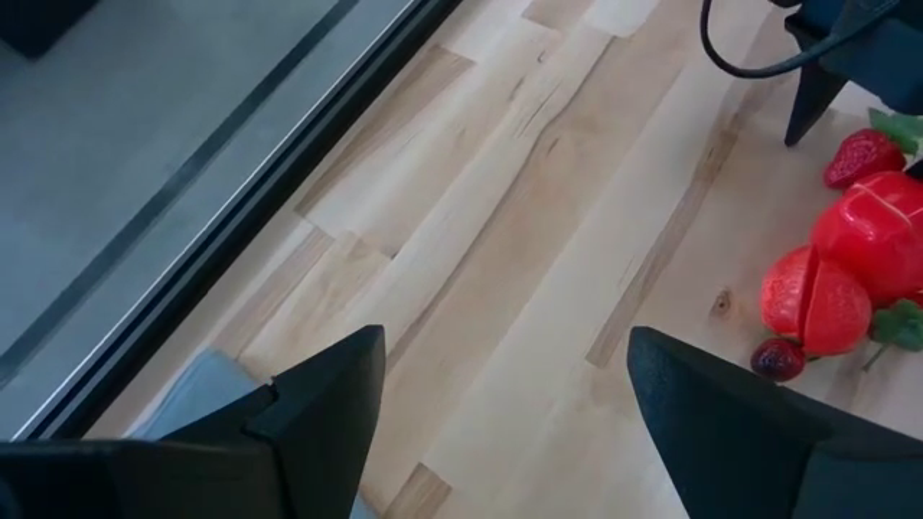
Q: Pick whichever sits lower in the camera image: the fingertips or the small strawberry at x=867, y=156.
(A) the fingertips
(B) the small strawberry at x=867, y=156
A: (A)
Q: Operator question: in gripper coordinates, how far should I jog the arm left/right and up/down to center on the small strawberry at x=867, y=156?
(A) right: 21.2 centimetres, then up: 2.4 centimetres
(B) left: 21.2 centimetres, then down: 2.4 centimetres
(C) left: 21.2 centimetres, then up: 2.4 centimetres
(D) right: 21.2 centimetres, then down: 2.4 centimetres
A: (A)
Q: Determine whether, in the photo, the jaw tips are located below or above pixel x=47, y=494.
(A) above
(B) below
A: (A)
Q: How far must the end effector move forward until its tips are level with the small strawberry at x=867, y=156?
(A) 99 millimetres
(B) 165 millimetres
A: (B)
